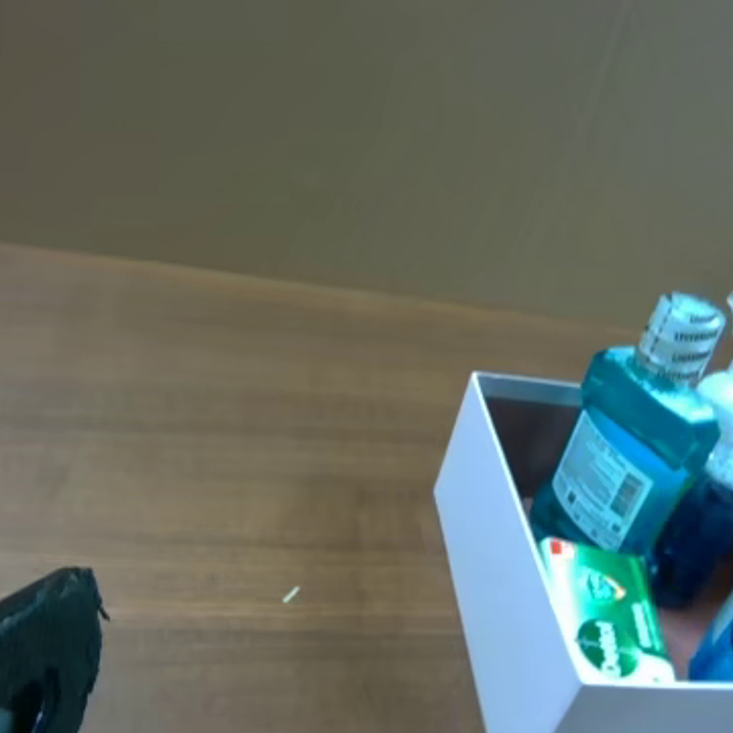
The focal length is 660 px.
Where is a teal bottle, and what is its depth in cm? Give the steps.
Location: (644, 438)
Edges: (582, 403), (706, 454)
Span in the image = sqrt((706 - 582)**2 + (454 - 403)**2) = 134 px
Real span ~ 6.8 cm
Depth = focal length * real span / span in the image = 660 * 6.8 / 134 = 33.5 cm
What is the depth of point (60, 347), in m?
0.46
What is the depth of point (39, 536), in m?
0.33
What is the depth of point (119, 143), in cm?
54.0
